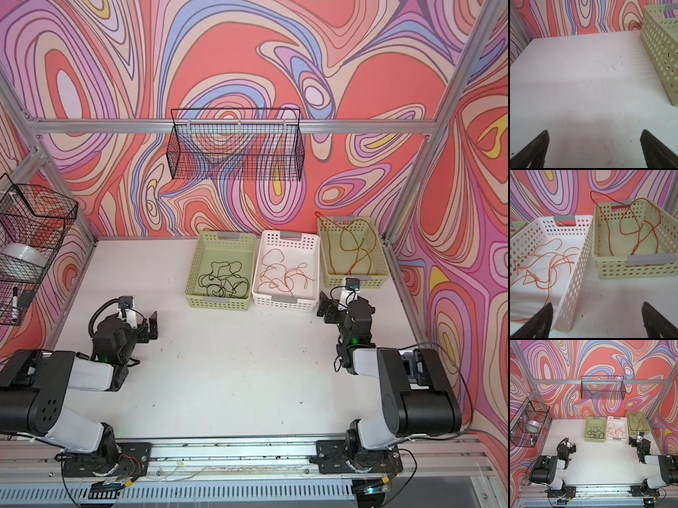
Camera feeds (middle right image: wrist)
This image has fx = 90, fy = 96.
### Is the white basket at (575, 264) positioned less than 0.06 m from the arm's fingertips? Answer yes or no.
no

